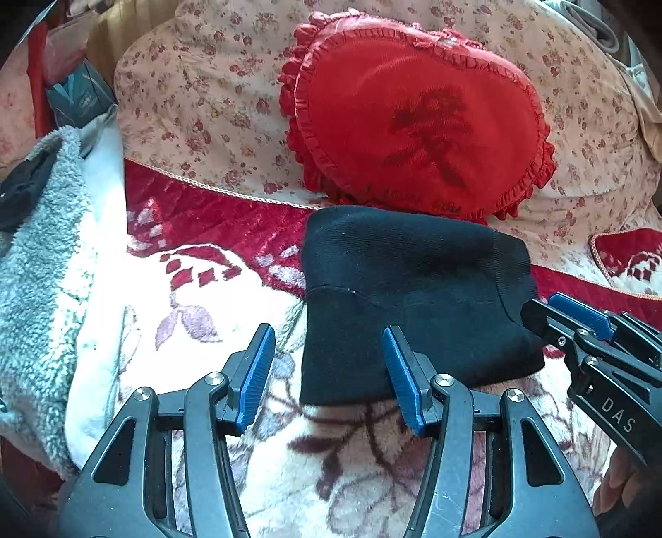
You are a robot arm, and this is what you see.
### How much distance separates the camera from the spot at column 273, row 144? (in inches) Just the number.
15.5

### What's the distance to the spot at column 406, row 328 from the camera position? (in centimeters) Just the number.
15.0

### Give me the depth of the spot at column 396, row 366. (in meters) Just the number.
0.095

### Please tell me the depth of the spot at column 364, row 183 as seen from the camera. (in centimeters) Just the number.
32.5

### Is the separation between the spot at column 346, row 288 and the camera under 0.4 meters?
Yes.

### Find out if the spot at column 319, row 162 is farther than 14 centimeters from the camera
Yes.

